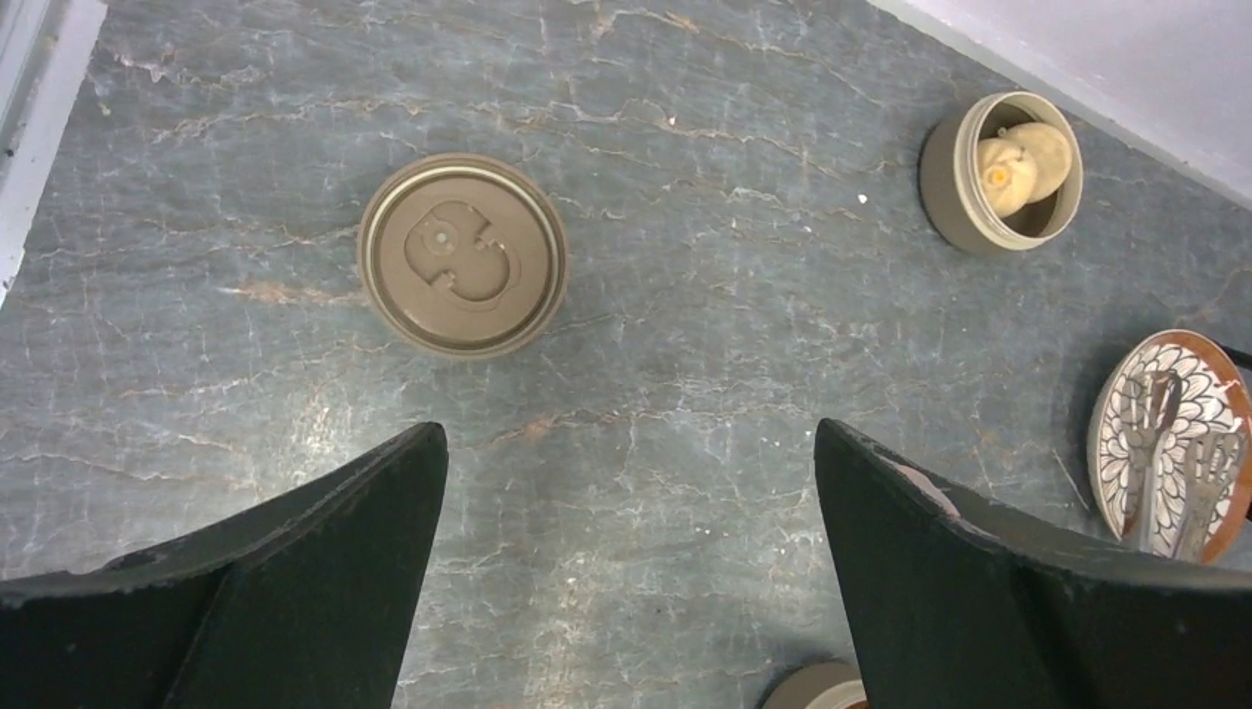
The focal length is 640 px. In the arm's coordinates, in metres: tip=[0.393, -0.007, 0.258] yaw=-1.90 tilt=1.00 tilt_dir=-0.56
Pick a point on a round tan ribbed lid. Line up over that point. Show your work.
Round tan ribbed lid: at (462, 254)
Where the gripper would land: (495, 417)
Gap right in the image ≈ -0.021 m
Gap up in the image ≈ 0.094 m
Image right, in the arm's axes = (cos(yaw), sin(yaw)) = (cos(-1.90), sin(-1.90)) = (-0.323, -0.946)
Image up, in the arm's axes = (-sin(yaw), cos(yaw)) = (0.946, -0.323)
Move = gap right × image right + gap up × image up = -0.021 × (-0.323, -0.946) + 0.094 × (0.946, -0.323) = (0.096, -0.010) m
New position = tip + move = (0.393, -0.007) + (0.096, -0.010) = (0.489, -0.017) m
Distance to move = √(0.096² + (-0.010)²) = 0.097 m
Lined up already (within 0.02 m)? 0.097 ≥ 0.02, so no
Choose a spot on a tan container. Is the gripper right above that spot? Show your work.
Tan container: at (967, 222)
Where the gripper would land: (495, 417)
Gap right in the image ≈ 0.332 m
Gap up in the image ≈ 0.137 m
Image right, in the arm's axes = (cos(yaw), sin(yaw)) = (cos(-1.90), sin(-1.90)) = (-0.323, -0.946)
Image up, in the arm's axes = (-sin(yaw), cos(yaw)) = (0.946, -0.323)
Move = gap right × image right + gap up × image up = 0.332 × (-0.323, -0.946) + 0.137 × (0.946, -0.323) = (0.022, -0.358) m
New position = tip + move = (0.393, -0.007) + (0.022, -0.358) = (0.415, -0.365) m
Distance to move = √(0.022² + (-0.358)²) = 0.359 m
Lined up (within 0.02 m)? 0.359 ≥ 0.02, so no
